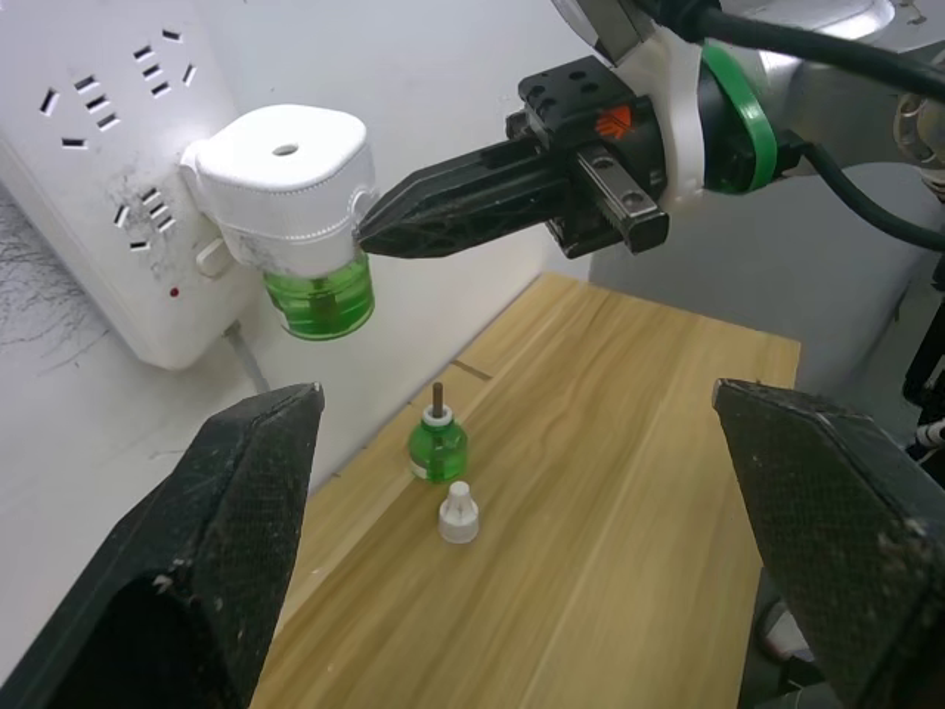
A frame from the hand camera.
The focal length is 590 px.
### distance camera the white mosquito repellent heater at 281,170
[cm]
19.7 cm

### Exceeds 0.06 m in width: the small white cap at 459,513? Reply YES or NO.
NO

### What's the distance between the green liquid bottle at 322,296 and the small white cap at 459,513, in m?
0.206 m

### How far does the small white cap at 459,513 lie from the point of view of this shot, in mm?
382 mm

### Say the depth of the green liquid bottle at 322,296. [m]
0.227 m

